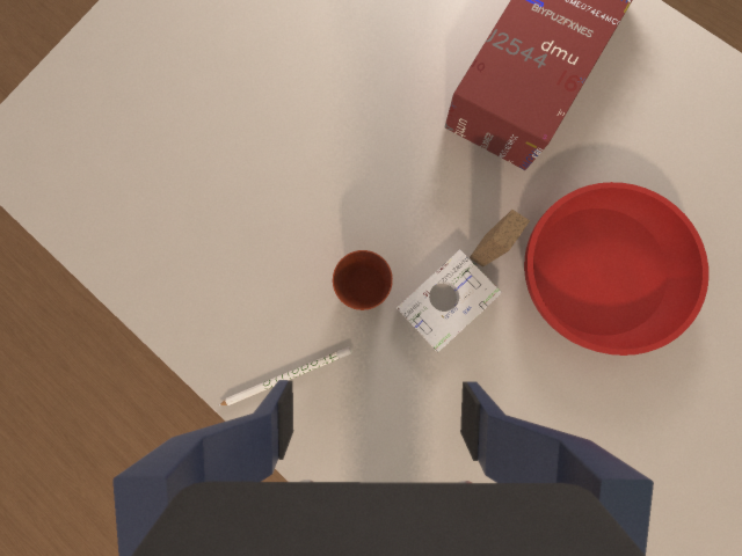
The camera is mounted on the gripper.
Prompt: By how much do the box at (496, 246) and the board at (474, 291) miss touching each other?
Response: 0.4 centimetres

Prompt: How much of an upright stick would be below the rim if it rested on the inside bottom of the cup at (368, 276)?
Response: 4.9 centimetres

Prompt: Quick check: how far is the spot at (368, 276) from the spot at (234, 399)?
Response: 16.6 centimetres

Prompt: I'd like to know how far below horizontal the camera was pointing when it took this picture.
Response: 83°

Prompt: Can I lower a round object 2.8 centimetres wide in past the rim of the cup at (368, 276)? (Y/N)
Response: Y

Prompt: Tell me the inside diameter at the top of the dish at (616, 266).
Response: 13.6 centimetres

